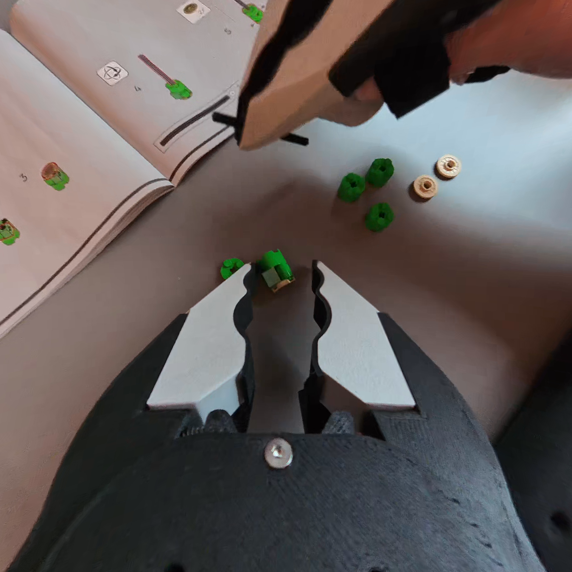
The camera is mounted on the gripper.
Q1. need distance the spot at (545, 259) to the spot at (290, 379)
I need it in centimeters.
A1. Approx. 19.1 cm

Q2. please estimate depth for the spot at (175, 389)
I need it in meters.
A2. Approx. 0.067 m

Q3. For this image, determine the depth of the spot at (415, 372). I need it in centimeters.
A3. Approx. 7.1 cm

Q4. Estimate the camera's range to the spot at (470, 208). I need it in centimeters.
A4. Approx. 16.9 cm

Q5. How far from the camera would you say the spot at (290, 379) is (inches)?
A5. Approx. 5.7 in

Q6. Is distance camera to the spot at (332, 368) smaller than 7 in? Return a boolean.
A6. True

